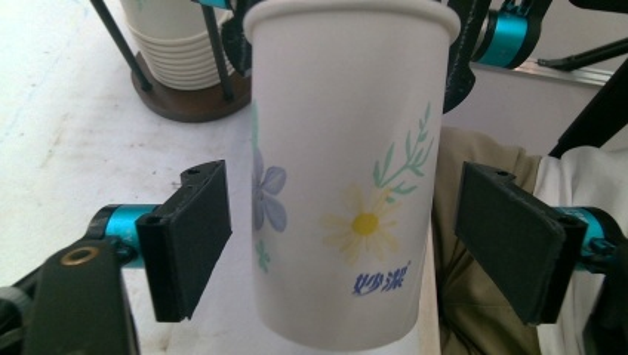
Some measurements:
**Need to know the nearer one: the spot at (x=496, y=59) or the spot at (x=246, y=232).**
the spot at (x=496, y=59)

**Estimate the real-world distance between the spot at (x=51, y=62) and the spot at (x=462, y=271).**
~42.3 cm

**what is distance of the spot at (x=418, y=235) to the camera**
~7.9 cm

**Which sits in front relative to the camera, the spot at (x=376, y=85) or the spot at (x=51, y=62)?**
the spot at (x=376, y=85)

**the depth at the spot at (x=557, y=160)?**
~33.2 cm

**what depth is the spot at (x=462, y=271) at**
~32.1 cm

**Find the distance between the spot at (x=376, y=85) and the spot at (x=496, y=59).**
~6.8 cm

